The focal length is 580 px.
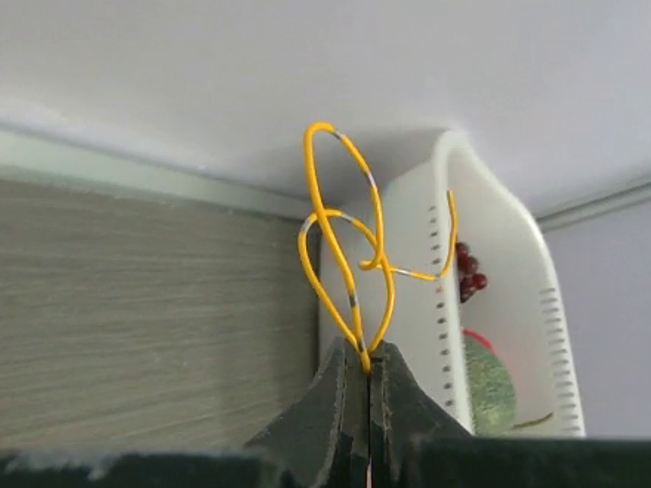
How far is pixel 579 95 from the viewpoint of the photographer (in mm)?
472

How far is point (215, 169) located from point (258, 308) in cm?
11.6

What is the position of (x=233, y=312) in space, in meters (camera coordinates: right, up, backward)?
(-0.068, -0.051, -0.438)

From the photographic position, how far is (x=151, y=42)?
31.2 centimetres

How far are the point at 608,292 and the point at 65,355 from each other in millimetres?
701

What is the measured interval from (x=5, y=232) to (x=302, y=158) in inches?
9.34

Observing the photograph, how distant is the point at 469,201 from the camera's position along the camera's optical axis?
590mm

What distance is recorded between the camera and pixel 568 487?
3.1cm

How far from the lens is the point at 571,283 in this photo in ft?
2.65

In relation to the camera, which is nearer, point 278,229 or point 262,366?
point 262,366

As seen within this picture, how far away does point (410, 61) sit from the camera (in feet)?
1.23

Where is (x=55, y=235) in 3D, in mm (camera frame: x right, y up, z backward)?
(-153, 4, -346)

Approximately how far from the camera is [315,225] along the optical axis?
1.828 feet

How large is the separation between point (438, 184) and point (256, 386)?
8.03 inches

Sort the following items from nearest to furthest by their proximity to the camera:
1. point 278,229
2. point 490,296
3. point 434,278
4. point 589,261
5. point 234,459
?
point 234,459
point 434,278
point 278,229
point 490,296
point 589,261

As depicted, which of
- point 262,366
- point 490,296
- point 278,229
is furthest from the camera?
point 490,296

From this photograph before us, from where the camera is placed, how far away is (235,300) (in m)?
0.44

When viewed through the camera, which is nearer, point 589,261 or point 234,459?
point 234,459

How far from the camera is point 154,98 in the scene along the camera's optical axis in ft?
1.20

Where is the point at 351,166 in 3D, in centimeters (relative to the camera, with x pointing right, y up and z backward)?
(2.3, 6.8, -51.7)

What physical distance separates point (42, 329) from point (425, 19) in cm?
27.2

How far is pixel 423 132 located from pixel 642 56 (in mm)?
176

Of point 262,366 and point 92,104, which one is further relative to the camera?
point 262,366
